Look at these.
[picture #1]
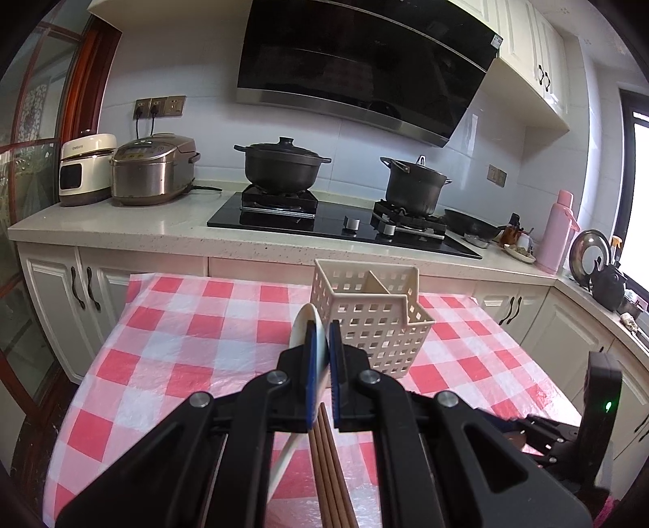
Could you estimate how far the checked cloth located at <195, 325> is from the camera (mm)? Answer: 357 millimetres
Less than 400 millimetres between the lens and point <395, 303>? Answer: Yes
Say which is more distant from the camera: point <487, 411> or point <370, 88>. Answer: Point <370, 88>
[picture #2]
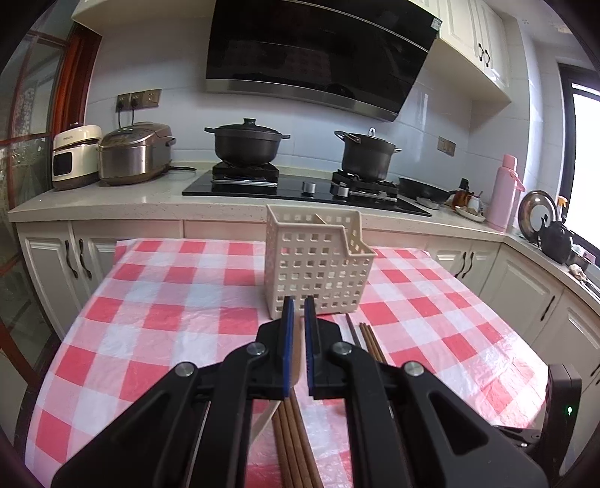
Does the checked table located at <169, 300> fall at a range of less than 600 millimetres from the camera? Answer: Yes
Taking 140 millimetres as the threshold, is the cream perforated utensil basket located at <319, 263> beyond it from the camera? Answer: Yes
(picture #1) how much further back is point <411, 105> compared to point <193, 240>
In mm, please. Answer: 352 millimetres
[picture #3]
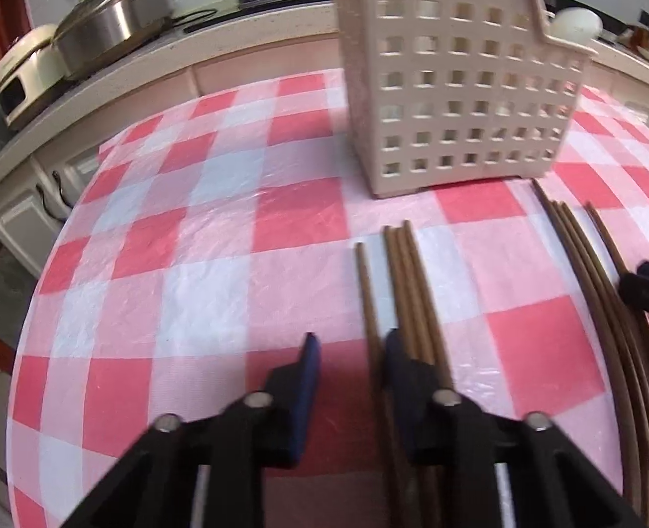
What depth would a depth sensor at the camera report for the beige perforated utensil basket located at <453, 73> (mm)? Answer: 118 millimetres
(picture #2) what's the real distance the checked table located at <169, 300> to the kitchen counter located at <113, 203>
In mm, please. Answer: 336 millimetres
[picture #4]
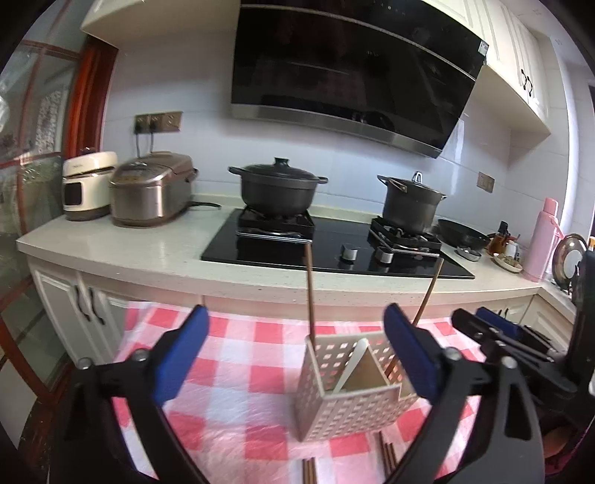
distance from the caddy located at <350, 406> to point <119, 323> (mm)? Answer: 618 millimetres
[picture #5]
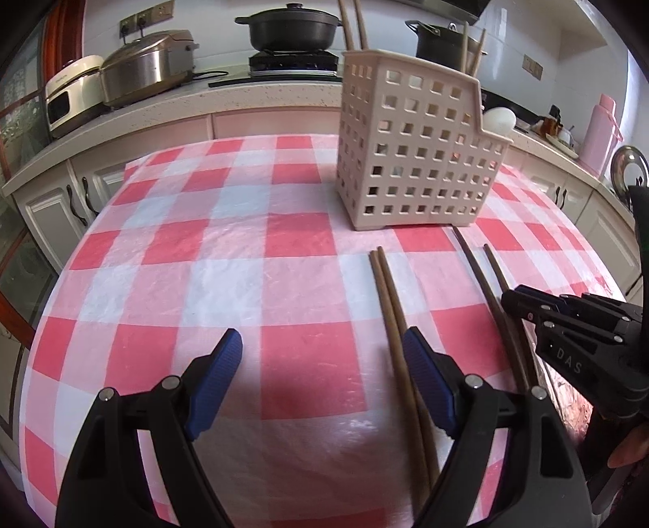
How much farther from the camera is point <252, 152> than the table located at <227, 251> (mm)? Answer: 140 millimetres
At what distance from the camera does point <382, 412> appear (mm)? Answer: 116 millimetres
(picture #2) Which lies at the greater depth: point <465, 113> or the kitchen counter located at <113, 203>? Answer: Point <465, 113>
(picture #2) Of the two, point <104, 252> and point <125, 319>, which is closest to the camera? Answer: Point <125, 319>
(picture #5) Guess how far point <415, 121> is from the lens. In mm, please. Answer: 144 millimetres
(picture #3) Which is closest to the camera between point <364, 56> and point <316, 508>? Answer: Point <316, 508>
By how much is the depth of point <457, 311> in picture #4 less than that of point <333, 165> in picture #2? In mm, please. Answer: 949 millimetres
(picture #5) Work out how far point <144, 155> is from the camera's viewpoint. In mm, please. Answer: 355 millimetres
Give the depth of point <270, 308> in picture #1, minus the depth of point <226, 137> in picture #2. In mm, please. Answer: -195 millimetres
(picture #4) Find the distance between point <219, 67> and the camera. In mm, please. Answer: 715 millimetres
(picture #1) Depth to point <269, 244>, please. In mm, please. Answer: 472 millimetres
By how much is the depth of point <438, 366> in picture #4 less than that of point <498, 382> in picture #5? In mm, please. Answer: 59 millimetres
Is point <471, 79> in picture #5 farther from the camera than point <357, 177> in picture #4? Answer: No
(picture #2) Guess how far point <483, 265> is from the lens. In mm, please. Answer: 874 millimetres
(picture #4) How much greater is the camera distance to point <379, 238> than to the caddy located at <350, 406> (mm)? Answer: 576 millimetres
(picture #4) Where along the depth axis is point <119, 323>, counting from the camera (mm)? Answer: 469 millimetres
